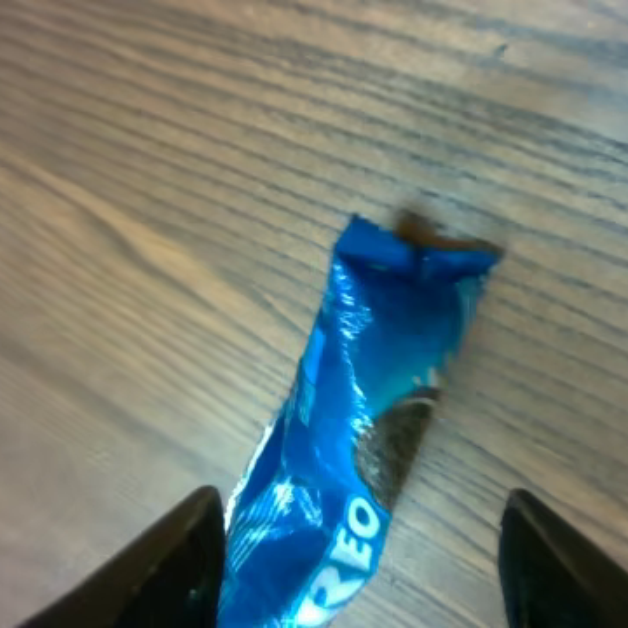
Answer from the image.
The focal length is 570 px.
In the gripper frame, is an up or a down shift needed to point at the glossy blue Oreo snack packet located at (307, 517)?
down
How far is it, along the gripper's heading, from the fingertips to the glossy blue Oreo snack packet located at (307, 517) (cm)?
4.2 cm
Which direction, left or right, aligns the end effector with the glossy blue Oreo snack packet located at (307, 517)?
left
